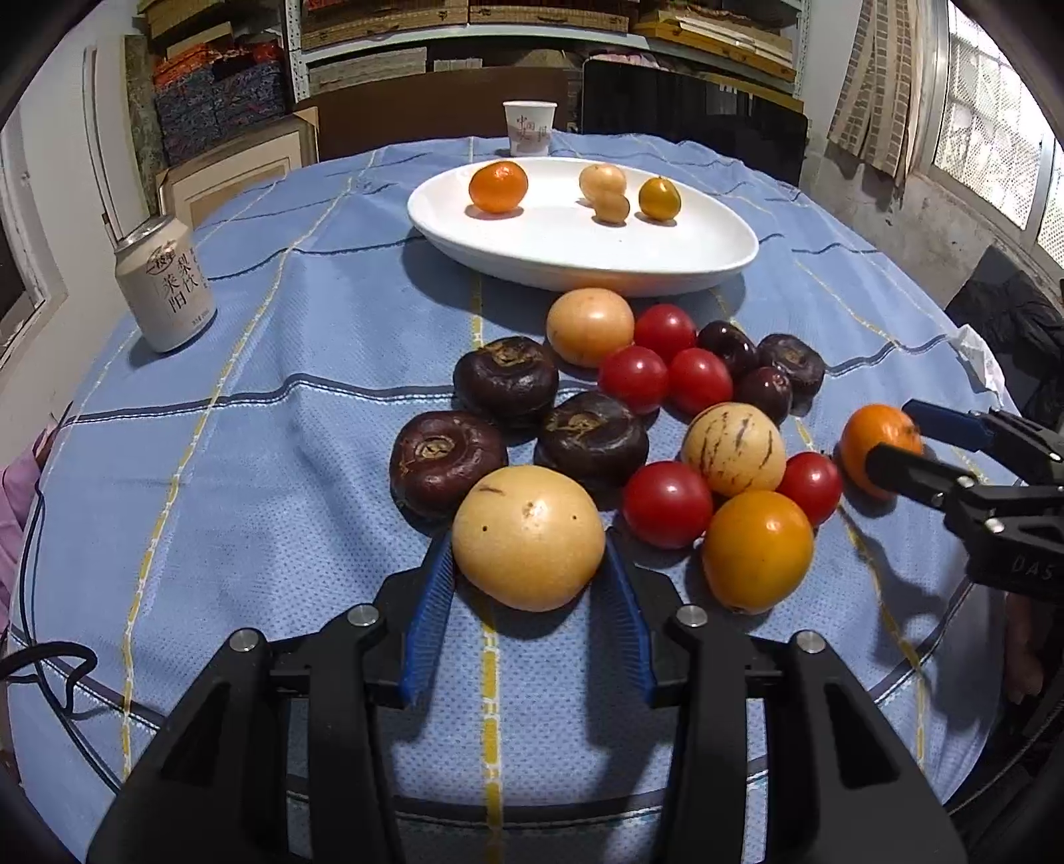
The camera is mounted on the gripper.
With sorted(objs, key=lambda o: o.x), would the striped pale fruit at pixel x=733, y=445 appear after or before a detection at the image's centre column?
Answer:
after
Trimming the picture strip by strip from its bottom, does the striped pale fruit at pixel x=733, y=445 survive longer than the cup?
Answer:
no
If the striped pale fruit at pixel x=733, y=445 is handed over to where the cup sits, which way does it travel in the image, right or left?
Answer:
left
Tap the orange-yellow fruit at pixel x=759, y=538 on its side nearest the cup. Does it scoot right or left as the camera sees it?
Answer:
right
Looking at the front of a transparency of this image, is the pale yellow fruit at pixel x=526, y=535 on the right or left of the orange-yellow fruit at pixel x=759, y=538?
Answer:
left
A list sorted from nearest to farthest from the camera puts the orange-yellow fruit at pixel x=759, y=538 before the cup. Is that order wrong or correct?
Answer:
correct
